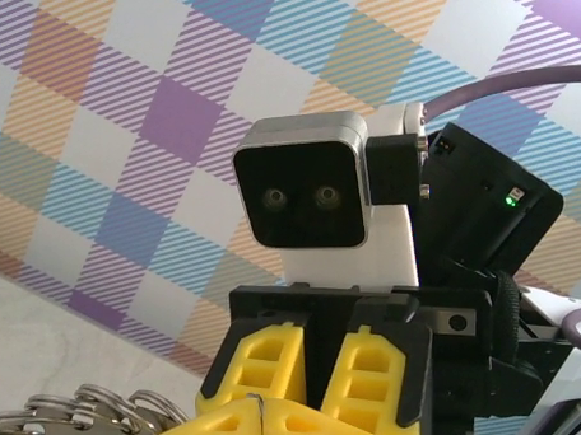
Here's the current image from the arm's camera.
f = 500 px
Q1. How far is point [5, 303] from me, looking through this camera, in cm?
A1. 62.1 cm.

Q2. How far is point [115, 5] from me, looking through this camera, in cm?
A2. 61.3 cm.

Q3. How far is point [49, 126] from me, looking through this camera, in cm?
A3. 66.4 cm.

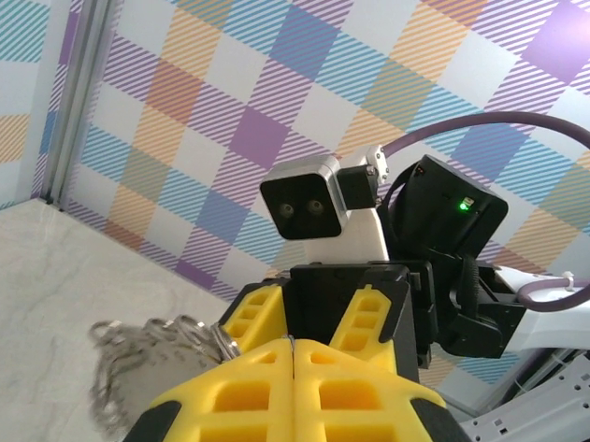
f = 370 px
Q4. How far is point [562, 201] from me, looking through this camera, in cm?
A4. 62.7 cm.

Q5. How far is point [288, 180] from me, looking through this camera, in cm?
A5. 19.4 cm.

Q6. How far is point [210, 165] from me, looking through this camera, in cm?
A6. 69.8 cm.

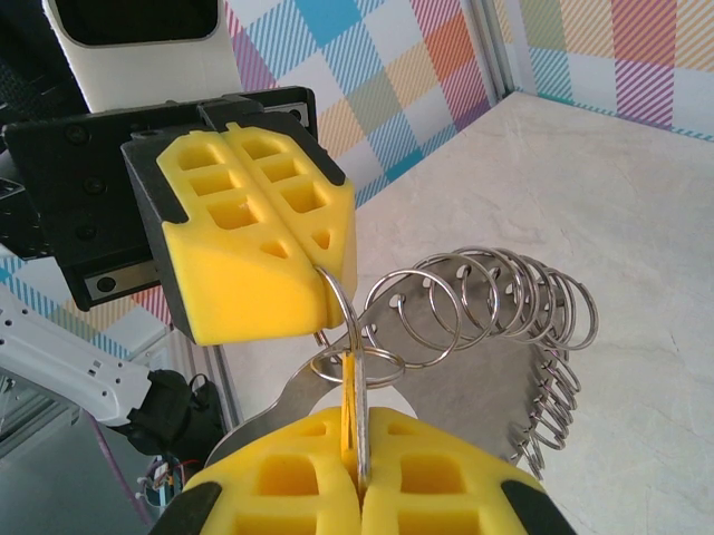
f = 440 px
Q7. How far is point [613, 203] from me, looking through this camera, in cm?
A7. 55.7 cm.

Q8. How far is point [59, 184] from me, looking through this camera, in cm?
A8. 12.5 cm.

Q9. How far is point [433, 241] from me, looking through this camera, in cm?
A9. 66.4 cm.

